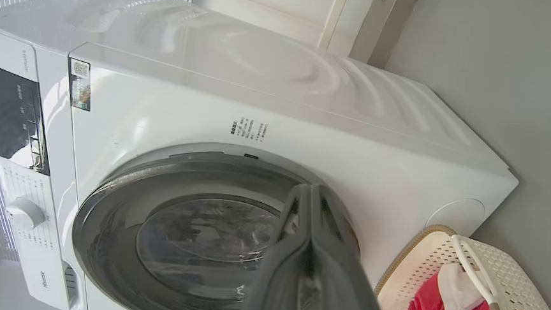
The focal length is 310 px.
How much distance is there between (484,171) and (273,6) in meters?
1.053

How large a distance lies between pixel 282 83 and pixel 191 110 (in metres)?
0.186

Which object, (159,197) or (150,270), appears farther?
(150,270)

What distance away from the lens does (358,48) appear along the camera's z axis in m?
1.299

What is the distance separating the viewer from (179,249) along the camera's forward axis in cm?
61.9

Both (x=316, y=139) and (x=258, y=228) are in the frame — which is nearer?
(x=316, y=139)

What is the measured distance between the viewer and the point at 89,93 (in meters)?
0.442

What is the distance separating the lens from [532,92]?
1.859 feet

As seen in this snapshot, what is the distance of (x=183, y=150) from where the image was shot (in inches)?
18.45

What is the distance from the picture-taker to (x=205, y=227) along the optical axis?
58.0cm

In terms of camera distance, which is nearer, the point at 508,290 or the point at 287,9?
the point at 508,290

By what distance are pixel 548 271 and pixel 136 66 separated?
687 millimetres

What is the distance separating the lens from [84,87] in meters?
0.438

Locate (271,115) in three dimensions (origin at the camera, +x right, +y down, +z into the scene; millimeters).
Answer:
(-6, -57, 453)

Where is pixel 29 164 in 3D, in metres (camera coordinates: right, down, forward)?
(-0.389, 0.016, 0.514)

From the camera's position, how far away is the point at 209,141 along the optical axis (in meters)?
0.478

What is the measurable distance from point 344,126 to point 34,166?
1.612ft

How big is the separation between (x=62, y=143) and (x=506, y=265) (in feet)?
2.301

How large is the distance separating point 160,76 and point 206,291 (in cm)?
48.0

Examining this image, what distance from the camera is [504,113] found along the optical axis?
0.625 meters

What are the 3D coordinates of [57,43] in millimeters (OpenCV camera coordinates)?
(-287, -147, 432)

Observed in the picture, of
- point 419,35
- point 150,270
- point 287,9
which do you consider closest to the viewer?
point 150,270

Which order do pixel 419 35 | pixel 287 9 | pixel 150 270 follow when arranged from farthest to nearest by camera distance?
pixel 287 9
pixel 419 35
pixel 150 270
